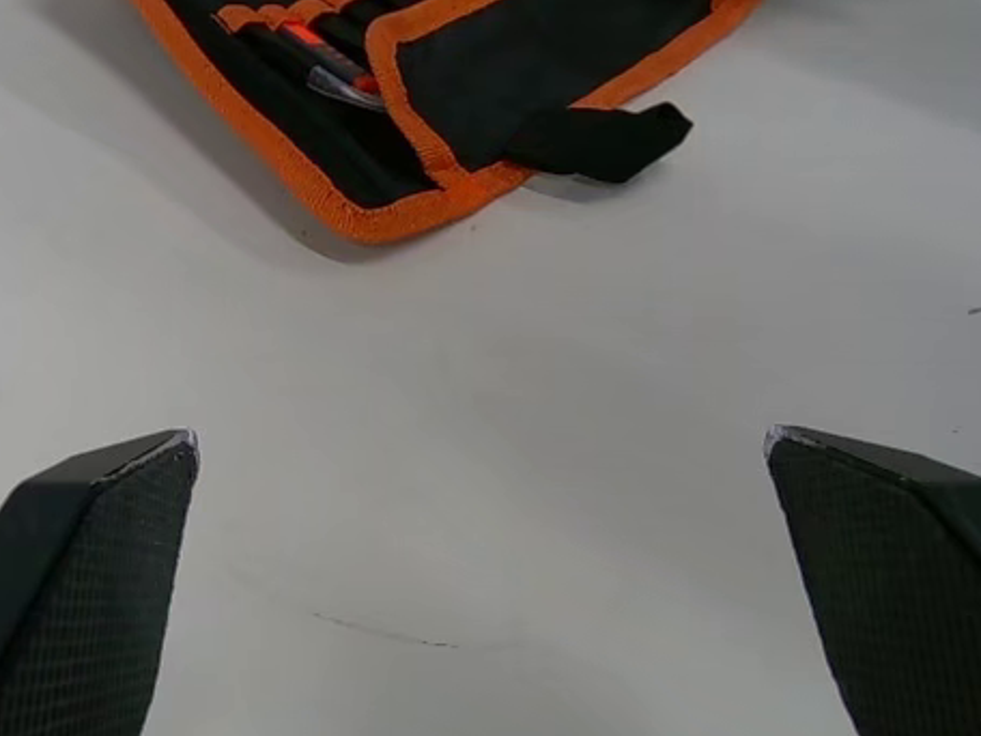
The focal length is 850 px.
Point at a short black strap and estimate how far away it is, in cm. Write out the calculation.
Position in the image: (592, 143)
Opposite edges: (506, 149), (680, 141)
Apparent span = sqrt((680 - 506)^2 + (149 - 141)^2) = 174 px
Physical span ≈ 4.8 cm
Depth = focal length * physical span / apparent span = 850 * 4.8 / 174 = 23.4 cm
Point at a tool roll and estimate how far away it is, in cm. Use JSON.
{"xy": [424, 31], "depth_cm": 25.3}
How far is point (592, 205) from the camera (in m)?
0.242
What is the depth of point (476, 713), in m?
0.151
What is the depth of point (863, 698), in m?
0.082
